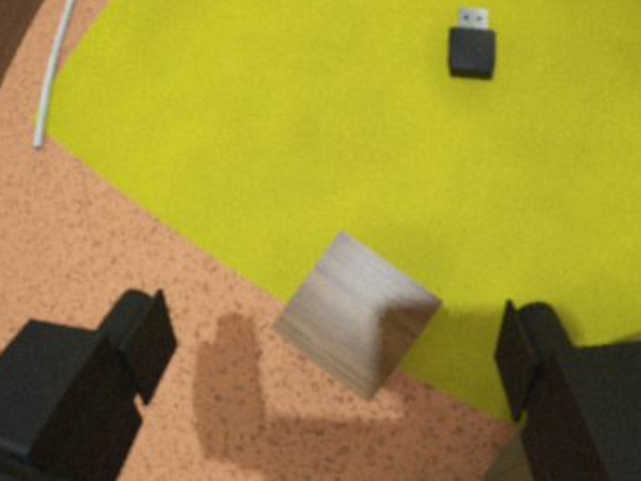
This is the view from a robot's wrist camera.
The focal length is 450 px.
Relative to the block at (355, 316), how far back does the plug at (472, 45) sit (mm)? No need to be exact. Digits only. 31
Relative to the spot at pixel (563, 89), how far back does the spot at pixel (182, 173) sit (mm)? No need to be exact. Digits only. 29
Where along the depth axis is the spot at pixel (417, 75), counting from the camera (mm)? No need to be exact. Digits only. 163
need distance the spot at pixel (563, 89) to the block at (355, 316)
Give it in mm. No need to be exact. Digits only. 120
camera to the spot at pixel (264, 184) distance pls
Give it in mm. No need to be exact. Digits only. 169
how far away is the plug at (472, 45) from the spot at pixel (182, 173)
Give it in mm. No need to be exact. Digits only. 127
